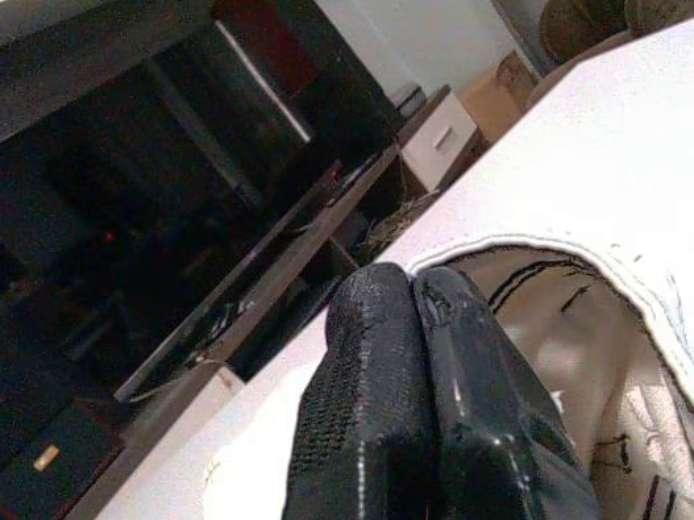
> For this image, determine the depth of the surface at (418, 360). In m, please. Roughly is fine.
0.07m
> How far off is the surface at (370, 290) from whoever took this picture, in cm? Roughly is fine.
8cm
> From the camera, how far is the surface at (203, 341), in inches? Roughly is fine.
54in
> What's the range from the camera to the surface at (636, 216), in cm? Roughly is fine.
37cm
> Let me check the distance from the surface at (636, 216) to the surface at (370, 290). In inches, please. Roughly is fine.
14in
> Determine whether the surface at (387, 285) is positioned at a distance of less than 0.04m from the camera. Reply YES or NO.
NO
